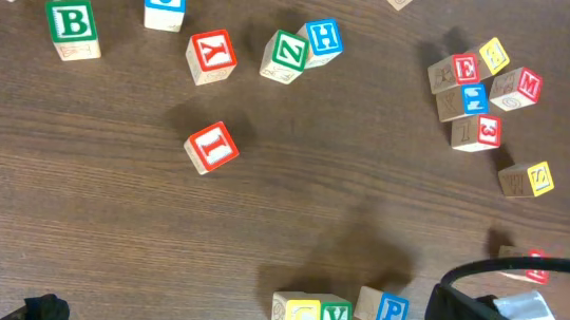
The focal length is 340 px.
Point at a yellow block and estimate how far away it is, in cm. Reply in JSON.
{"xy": [493, 53], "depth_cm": 35.2}
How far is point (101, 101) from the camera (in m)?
0.273
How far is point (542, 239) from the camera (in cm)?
39.8
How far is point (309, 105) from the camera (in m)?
0.324
